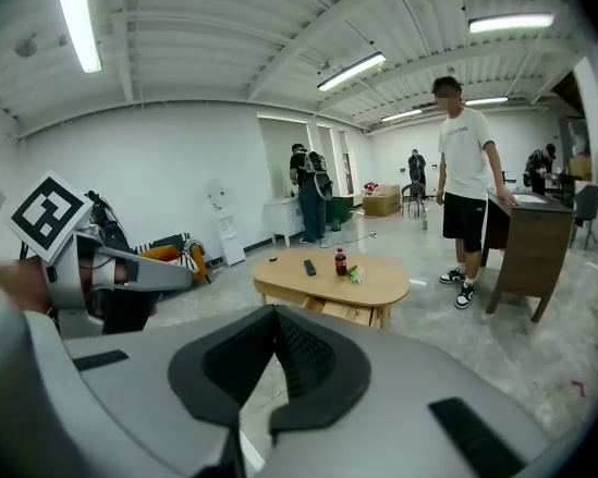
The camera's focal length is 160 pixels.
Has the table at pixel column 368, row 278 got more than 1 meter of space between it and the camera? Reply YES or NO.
NO

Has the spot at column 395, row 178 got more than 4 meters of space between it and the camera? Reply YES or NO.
YES

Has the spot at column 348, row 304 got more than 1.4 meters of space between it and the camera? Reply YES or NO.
NO

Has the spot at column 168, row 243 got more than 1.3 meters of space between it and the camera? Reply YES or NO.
YES

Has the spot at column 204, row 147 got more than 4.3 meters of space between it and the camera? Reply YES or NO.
NO

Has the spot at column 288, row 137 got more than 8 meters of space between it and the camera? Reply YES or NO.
NO

